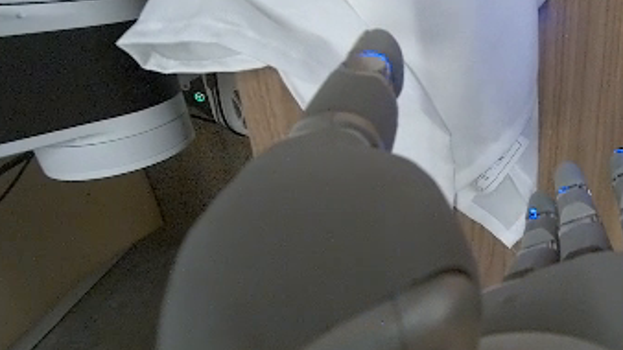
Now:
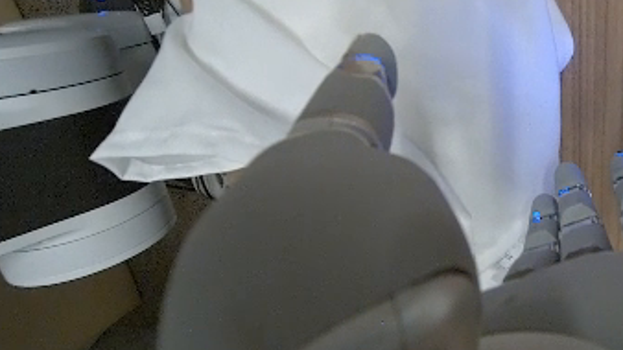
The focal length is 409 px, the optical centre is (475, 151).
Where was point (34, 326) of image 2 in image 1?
[68, 234]
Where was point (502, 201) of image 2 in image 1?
[481, 119]
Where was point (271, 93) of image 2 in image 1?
out of view
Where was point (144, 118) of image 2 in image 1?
[163, 11]
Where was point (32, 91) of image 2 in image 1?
out of view
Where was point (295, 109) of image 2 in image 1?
[295, 15]
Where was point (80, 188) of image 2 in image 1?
[110, 94]
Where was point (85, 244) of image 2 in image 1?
[113, 147]
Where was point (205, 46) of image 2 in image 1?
out of view
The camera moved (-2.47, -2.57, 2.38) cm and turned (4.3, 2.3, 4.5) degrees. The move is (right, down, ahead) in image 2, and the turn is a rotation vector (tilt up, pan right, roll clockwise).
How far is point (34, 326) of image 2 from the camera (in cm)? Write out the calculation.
Same point in image 1: (68, 234)
Lens distortion: small, but non-square pixels can throw off triangulation
Estimated depth: about 98.3 cm
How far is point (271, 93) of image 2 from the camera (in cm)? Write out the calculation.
Same point in image 1: out of view, so can't triangulate
Estimated depth: about 21.1 cm
